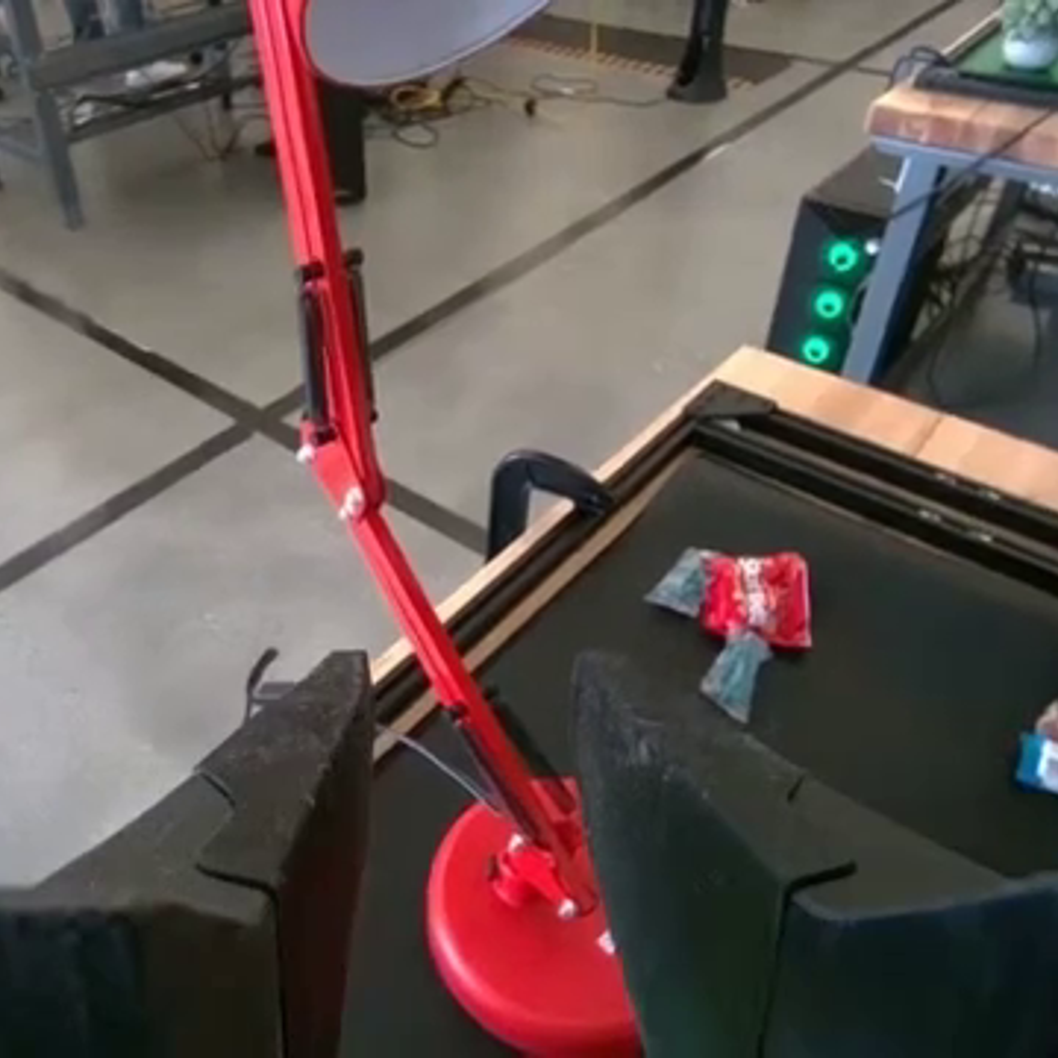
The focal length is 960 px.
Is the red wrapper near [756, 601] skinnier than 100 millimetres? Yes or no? yes
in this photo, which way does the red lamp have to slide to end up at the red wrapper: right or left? right
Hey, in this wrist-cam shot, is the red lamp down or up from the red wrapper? down
